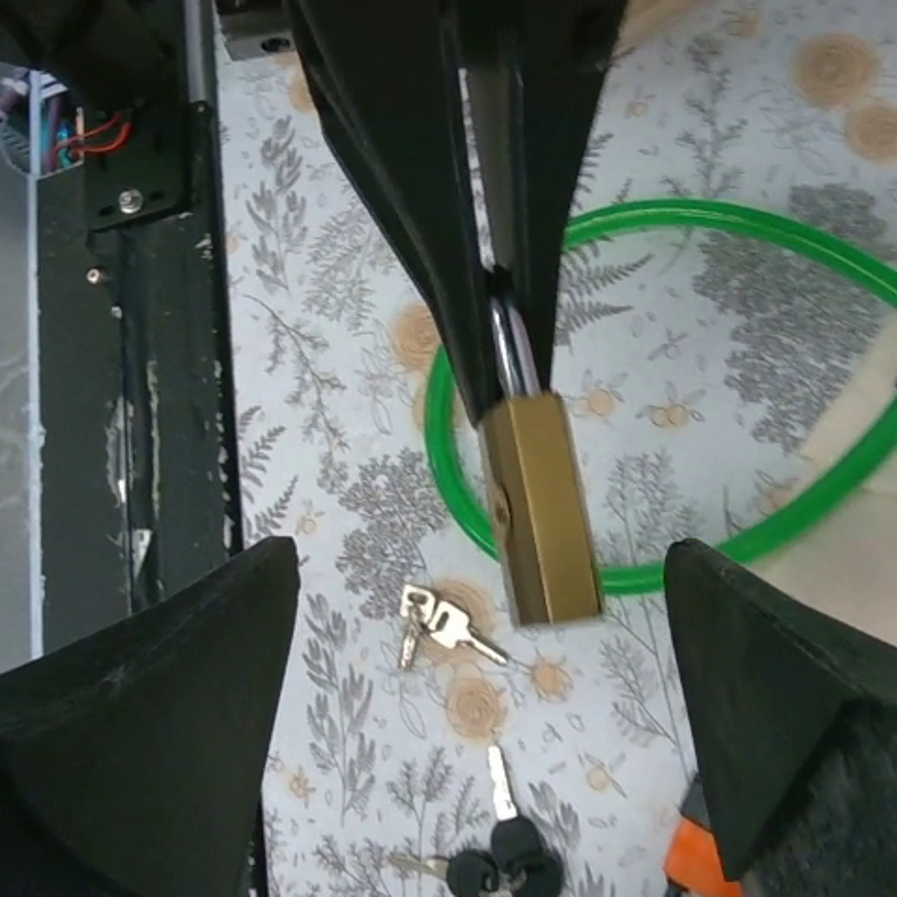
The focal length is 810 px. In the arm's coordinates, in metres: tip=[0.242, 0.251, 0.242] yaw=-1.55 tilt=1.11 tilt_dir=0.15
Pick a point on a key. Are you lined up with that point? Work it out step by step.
Key: pixel (453, 634)
Where the gripper would land if it went straight down: (619, 603)
Error right in the image ≈ -0.079 m
Error up in the image ≈ -0.013 m
Image right, in the arm's axes = (cos(yaw), sin(yaw)) = (cos(-1.55), sin(-1.55)) = (0.021, -1.000)
Image up, in the arm's axes = (-sin(yaw), cos(yaw)) = (1.000, 0.021)
Move = error right × image right + error up × image up = -0.079 × (0.021, -1.000) + (-0.013) × (1.000, 0.021) = (-0.015, 0.079) m
New position = tip + move = (0.242, 0.251) + (-0.015, 0.079) = (0.227, 0.330) m
Length of the move = √((-0.015)² + 0.079²) = 0.080 m
Lined up (within 0.02 m)? 0.080 ≥ 0.02, so no
